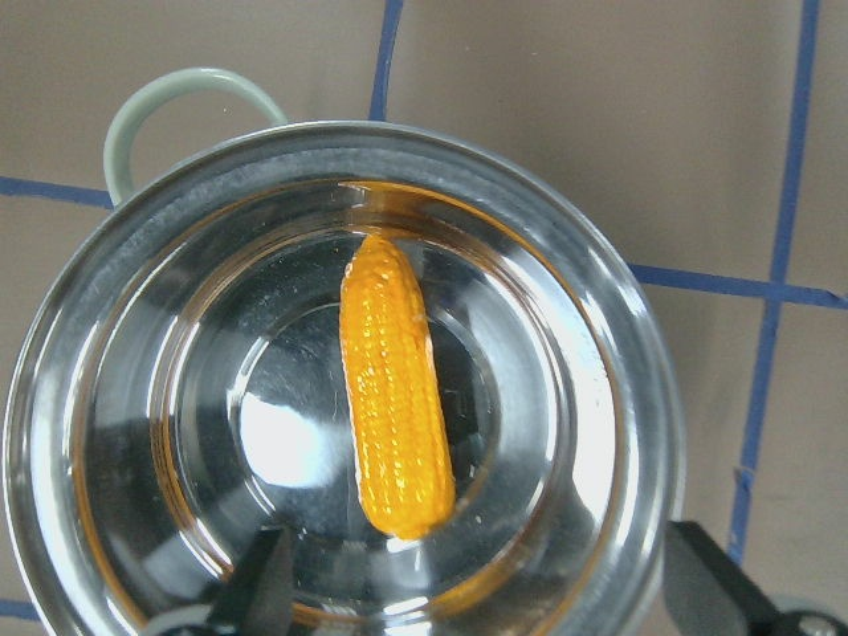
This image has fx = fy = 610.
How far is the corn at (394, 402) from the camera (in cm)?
28.1
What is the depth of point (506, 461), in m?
0.308
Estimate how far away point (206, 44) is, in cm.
34.2
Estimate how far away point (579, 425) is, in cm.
28.0
